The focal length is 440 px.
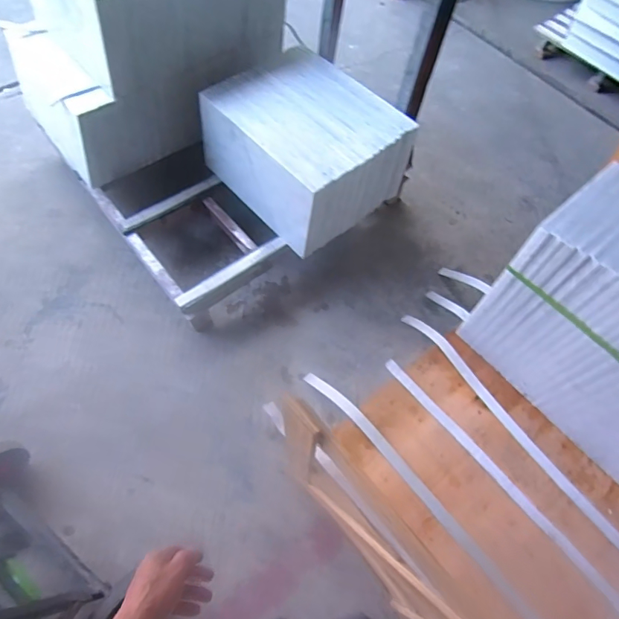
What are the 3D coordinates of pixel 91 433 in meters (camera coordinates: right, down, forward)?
(-0.745, 0.423, 1.501)

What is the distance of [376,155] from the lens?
1.430m

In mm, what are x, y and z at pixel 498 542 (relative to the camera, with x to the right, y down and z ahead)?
(547, 674, 1271)

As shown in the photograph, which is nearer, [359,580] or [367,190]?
[359,580]

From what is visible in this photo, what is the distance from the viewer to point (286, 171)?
4.578 feet

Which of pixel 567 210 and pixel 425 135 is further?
pixel 425 135

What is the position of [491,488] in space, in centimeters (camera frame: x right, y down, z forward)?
(54.1, 53.2, 130.8)

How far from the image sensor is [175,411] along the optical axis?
1501 millimetres

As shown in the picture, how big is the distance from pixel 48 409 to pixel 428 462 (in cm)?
129.5

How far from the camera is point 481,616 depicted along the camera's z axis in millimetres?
1125

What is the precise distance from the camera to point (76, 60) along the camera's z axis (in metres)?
1.650

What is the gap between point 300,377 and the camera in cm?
156.6

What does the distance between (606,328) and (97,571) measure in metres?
1.490

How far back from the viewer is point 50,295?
5.577 ft

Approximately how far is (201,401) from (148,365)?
23.7 centimetres

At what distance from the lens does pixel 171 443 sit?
4.796 feet

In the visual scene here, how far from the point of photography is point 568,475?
1372 millimetres

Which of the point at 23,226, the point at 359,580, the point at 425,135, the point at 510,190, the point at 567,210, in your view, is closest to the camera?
the point at 567,210

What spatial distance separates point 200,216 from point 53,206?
2.166ft

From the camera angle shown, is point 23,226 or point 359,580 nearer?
point 359,580

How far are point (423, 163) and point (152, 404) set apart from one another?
1635 millimetres

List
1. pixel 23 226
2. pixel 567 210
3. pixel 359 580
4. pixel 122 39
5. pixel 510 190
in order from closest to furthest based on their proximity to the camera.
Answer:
pixel 567 210 → pixel 359 580 → pixel 122 39 → pixel 23 226 → pixel 510 190

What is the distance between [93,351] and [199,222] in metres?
0.638
